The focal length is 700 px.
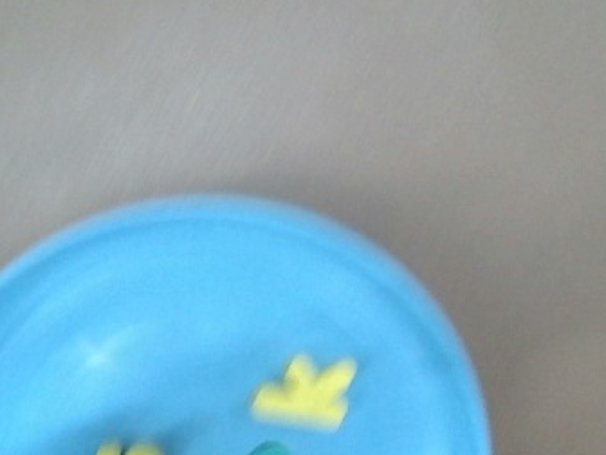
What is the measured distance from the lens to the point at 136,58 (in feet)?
0.776

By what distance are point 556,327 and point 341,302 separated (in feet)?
0.298

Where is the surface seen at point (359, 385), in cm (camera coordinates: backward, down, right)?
(-24.8, 5.6, 2.0)

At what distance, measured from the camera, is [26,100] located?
22.9cm

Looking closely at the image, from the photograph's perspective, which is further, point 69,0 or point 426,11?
point 426,11

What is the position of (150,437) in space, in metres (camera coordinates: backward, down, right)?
(-0.233, 0.073, -0.053)

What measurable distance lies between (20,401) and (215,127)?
4.46 inches

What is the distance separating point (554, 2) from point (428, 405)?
154mm

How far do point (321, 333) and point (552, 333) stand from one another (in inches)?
3.70

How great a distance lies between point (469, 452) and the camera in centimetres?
24.6

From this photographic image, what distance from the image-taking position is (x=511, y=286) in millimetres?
269

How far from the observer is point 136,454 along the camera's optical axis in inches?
8.98

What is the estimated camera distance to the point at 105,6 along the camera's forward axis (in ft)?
0.768

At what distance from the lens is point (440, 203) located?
0.860 ft

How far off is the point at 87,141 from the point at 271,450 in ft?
0.416

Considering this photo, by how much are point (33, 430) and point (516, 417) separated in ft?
0.588

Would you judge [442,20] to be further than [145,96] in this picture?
Yes

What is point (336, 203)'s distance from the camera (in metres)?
0.253

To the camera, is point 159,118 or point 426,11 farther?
point 426,11

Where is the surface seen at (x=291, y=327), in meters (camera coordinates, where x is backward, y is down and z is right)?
(-0.242, 0.035, -0.004)

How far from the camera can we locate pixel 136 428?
23.2 cm
